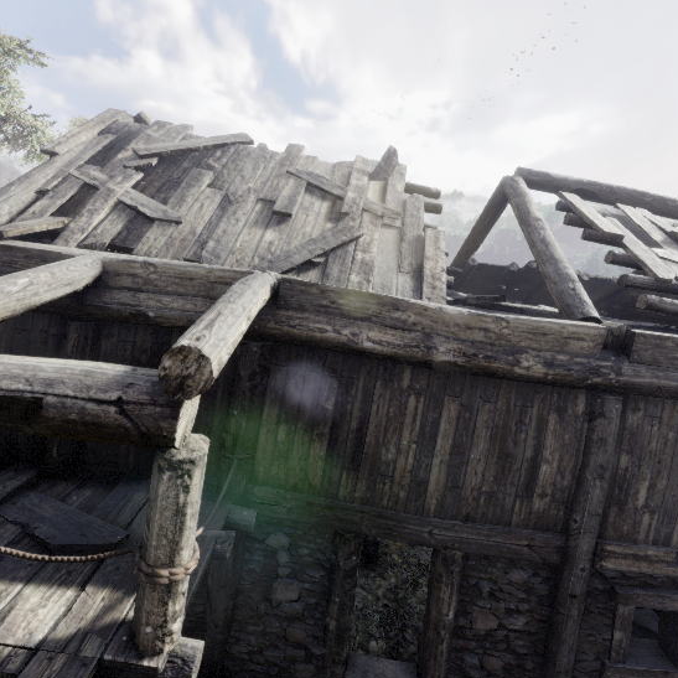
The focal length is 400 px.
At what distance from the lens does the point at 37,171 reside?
22.5ft

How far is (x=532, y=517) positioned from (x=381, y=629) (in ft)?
14.9

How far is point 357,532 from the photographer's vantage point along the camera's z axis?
218 inches

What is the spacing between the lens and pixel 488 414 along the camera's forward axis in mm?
5393

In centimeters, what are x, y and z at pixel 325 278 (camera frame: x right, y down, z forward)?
(-22, -97, 628)

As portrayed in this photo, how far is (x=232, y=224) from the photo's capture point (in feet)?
22.4

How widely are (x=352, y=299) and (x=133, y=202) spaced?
4.42 m

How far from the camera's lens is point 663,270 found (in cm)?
625

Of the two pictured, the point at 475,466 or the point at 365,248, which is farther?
the point at 365,248

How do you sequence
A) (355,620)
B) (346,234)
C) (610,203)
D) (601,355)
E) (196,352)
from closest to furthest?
(196,352), (601,355), (346,234), (355,620), (610,203)

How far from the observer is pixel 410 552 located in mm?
10173

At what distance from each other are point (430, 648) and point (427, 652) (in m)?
0.11

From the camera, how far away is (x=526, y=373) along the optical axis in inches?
206

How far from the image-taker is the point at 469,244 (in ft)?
37.9

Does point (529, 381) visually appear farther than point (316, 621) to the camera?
No

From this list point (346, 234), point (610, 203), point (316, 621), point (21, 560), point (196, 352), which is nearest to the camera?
point (196, 352)

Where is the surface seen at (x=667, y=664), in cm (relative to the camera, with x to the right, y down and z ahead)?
(471, 467, 577)

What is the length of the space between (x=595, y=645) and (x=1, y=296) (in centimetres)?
857

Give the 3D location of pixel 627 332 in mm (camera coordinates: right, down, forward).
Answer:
(3874, -88, 5356)

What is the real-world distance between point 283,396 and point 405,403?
5.45 ft

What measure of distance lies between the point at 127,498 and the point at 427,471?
12.9 ft

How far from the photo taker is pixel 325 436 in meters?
5.36

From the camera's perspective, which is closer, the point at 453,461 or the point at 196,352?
the point at 196,352
